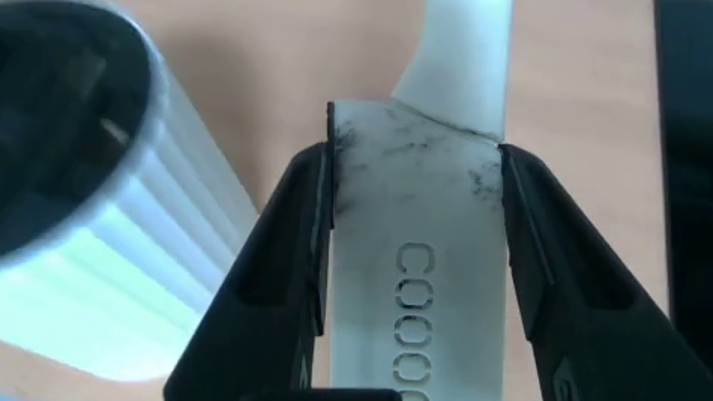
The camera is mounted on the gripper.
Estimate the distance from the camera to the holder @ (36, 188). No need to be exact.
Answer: approx. 0.22 m
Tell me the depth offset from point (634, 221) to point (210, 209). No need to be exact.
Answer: approx. -0.13 m
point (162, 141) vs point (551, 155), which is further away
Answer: point (551, 155)
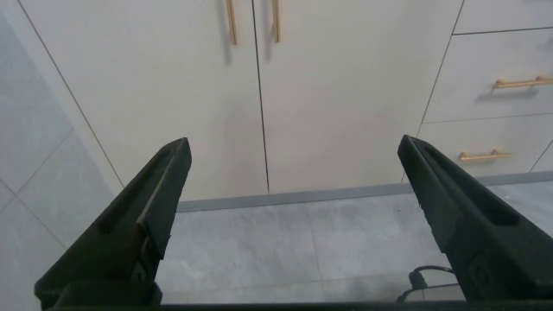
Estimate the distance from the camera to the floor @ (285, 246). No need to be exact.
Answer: approx. 0.89 m
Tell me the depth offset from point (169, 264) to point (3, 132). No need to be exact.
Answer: approx. -0.40 m
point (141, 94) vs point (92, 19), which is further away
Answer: point (141, 94)
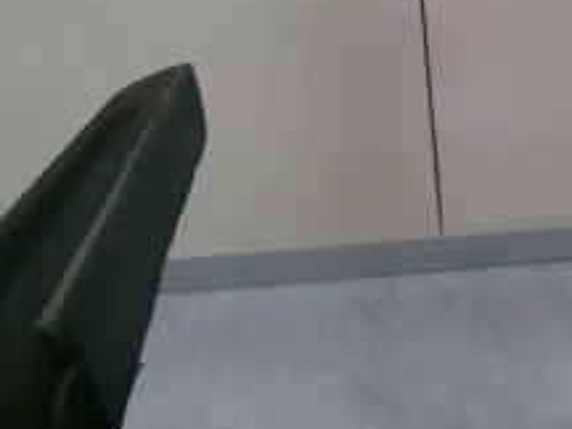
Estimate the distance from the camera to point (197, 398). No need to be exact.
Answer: approx. 0.96 m
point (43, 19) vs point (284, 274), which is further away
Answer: point (284, 274)
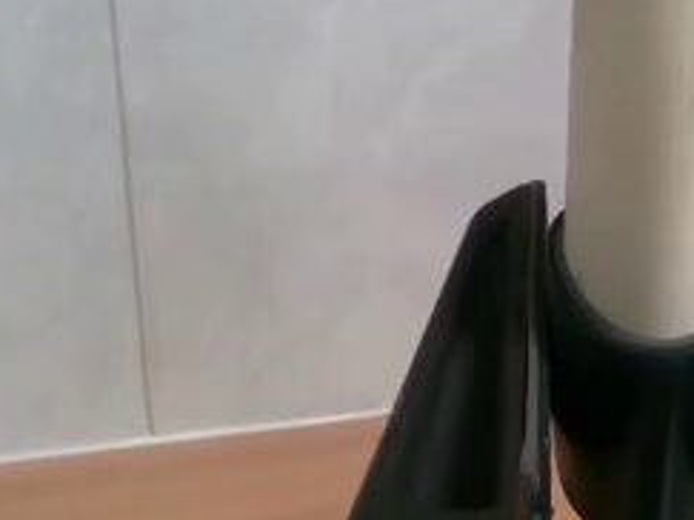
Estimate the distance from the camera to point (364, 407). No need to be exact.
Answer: approx. 0.80 m
